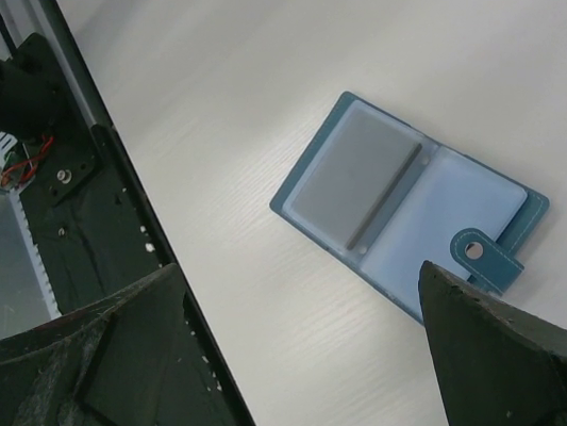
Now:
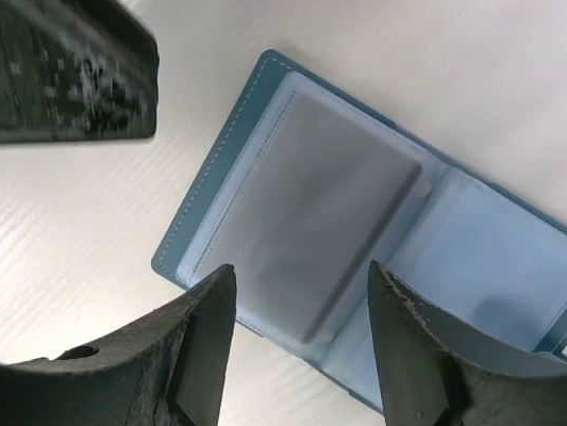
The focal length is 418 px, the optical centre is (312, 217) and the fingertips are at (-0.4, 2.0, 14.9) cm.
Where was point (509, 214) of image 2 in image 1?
[473, 170]
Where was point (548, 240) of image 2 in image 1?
[494, 181]
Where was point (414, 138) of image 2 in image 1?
[418, 130]
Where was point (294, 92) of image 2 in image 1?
[355, 109]
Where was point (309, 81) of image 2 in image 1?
[363, 104]
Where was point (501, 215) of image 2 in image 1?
[469, 172]
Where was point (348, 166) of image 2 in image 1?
[380, 146]
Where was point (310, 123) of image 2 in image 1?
[361, 124]
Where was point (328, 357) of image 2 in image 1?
[362, 262]
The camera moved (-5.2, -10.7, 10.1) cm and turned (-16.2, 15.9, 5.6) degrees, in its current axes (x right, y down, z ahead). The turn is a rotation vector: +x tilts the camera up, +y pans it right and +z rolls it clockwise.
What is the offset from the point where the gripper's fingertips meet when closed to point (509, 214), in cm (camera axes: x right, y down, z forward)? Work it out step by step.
In image 1: (473, 170)
Lens distortion: small
With the camera's turn undone = (473, 170) rotated by (16.2, -15.9, -5.6) degrees = (345, 39)
Parallax in y = 39 - 214 = -175 px
Pixels from centre = 39 - 217 = -178 px
Depth = (focal length · move down - pixels from centre · move ahead) / parallax = (418 · (-10.7) - (-178) · 10.1) / (-175) = (-4472.6 - (-1797.8)) / (-175) = -2674.8 / (-175) = 15.3 cm
Right of the camera = (x - centre x) · depth / focal length = (509 - 312) · 15.3 / 418 = 7.2 cm
Down from the camera = (y - centre y) · depth / focal length = (214 - 217) · 15.3 / 418 = -0.1 cm
From the fingertips = (right, down, depth) - fingertips = (7.2, -0.1, 15.3) - (-0.4, 2.0, 14.9) = (7.6, -2.1, 0.4) cm
Between the fingers? no
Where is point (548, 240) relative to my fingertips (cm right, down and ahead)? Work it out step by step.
In image 1: (494, 181)
Lens distortion: small
With the camera's turn undone = (494, 181) rotated by (16.2, -15.9, -5.6) degrees = (365, 50)
Parallax in y = 50 - 240 = -190 px
Pixels from centre = 50 - 217 = -167 px
Depth = (focal length · move down - pixels from centre · move ahead) / parallax = (418 · (-10.7) - (-167) · 10.1) / (-190) = (-4472.6 - (-1686.7)) / (-190) = -2785.9 / (-190) = 14.7 cm
Right of the camera = (x - centre x) · depth / focal length = (548 - 312) · 14.7 / 418 = 8.3 cm
Down from the camera = (y - centre y) · depth / focal length = (240 - 217) · 14.7 / 418 = 0.8 cm
From the fingertips = (right, down, depth) - fingertips = (8.3, 0.8, 14.7) - (-0.4, 2.0, 14.9) = (8.7, -1.2, -0.2) cm
Between the fingers? no
